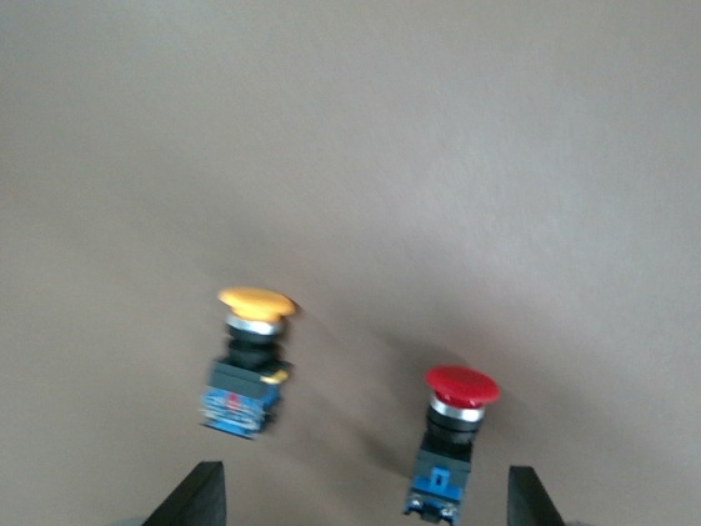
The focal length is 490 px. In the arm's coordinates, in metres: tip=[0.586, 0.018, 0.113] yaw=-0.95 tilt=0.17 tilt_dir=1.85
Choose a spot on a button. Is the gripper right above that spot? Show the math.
Button: pixel (450, 437)
Going straight down, the gripper lands at: (416, 392)
Error right in the picture ≈ 0.022 m
Error up in the picture ≈ -0.016 m
Picture right, in the arm's axes = (cos(yaw), sin(yaw)) = (cos(-0.95), sin(-0.95)) = (0.582, -0.813)
Picture up, in the arm's axes = (-sin(yaw), cos(yaw)) = (0.813, 0.582)
Move = error right * picture right + error up * picture up = 0.022 * (0.582, -0.813) + (-0.016) * (0.813, 0.582) = (0.000, -0.027) m
New position = tip + move = (0.586, 0.018) + (0.000, -0.027) = (0.586, -0.009) m
Length of the move = sqrt(0.000^2 + (-0.027)^2) = 0.027 m
Lined up (within 0.02 m)? 0.027 >= 0.02, so no
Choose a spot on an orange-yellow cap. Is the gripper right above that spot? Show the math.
Orange-yellow cap: pixel (255, 304)
Going straight down, the gripper lands at: (416, 392)
Error right in the picture ≈ -0.083 m
Error up in the picture ≈ 0.054 m
Picture right, in the arm's axes = (cos(yaw), sin(yaw)) = (cos(-0.95), sin(-0.95)) = (0.582, -0.813)
Picture up, in the arm's axes = (-sin(yaw), cos(yaw)) = (0.813, 0.582)
Move = error right * picture right + error up * picture up = -0.083 * (0.582, -0.813) + 0.054 * (0.813, 0.582) = (-0.004, 0.099) m
New position = tip + move = (0.586, 0.018) + (-0.004, 0.099) = (0.582, 0.117) m
Length of the move = sqrt((-0.004)^2 + 0.099^2) = 0.099 m
Lined up (within 0.02 m)? 0.099 >= 0.02, so no
